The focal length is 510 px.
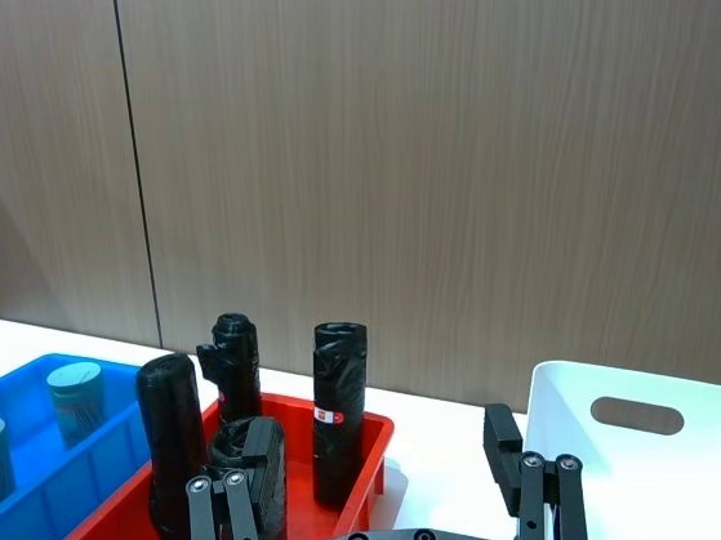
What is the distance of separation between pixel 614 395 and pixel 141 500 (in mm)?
415

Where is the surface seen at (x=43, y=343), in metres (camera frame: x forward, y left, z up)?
(0.760, 0.473, -0.110)

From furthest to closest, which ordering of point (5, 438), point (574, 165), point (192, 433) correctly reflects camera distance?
point (574, 165), point (5, 438), point (192, 433)

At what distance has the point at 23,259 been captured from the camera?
0.776m

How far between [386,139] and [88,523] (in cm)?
43.2

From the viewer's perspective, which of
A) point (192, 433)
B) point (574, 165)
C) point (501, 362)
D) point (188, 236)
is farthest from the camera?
point (188, 236)

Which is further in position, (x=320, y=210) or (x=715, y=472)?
(x=320, y=210)

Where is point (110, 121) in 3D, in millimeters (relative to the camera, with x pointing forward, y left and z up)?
(654, 322, 191)

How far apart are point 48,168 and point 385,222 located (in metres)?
0.487

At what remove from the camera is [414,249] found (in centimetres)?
57.8

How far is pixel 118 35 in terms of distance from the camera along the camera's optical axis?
2.010ft

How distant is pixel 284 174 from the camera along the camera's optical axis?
1.974ft

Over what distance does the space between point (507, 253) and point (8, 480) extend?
0.510 meters

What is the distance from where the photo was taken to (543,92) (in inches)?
19.15

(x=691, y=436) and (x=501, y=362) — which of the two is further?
(x=501, y=362)

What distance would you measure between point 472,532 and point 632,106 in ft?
1.348

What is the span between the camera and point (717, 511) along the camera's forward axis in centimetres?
43.6

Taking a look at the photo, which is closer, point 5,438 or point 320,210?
point 5,438

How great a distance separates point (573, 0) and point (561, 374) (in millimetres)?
345

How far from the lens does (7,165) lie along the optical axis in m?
0.729

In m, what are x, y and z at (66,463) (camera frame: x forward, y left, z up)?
(0.408, 0.236, -0.155)

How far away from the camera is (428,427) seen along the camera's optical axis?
0.572 m

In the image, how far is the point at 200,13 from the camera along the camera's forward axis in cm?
57.5
